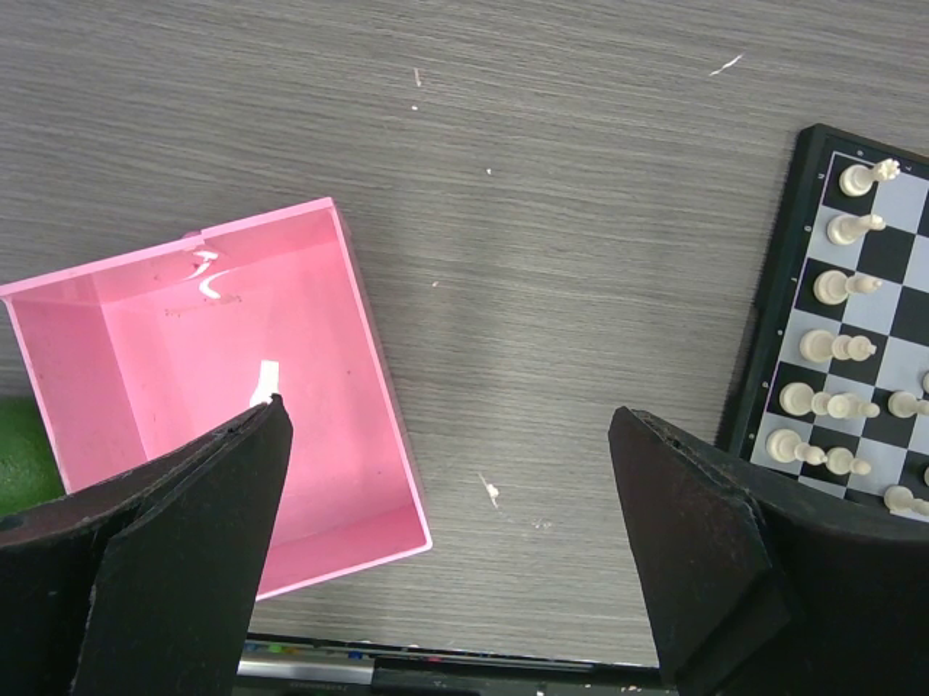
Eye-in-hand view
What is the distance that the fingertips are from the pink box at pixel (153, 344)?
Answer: Distance is 0.24 m.
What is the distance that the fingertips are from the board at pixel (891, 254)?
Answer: Distance is 0.33 m.
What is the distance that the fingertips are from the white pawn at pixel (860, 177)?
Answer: Distance is 0.32 m.
